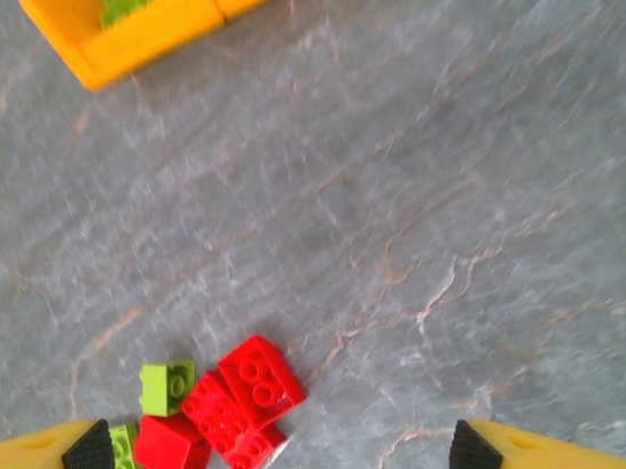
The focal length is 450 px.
- Is the gripper's right side, from the camera's view, the side facing the red block seen at (x=171, y=447)?
a: no
b: yes
- a: no
- In an upside-down mirrored copy of this picture, flipped only top to bottom, which half holds the part of the orange bin seen at (x=96, y=54): left or right?
a: left
b: right
- a: left
- If a marble started at the orange bin seen at (x=96, y=54) and rolled straight toward the left edge of the photo, would it cross the photo's centre line?
a: yes
b: no
- b: no
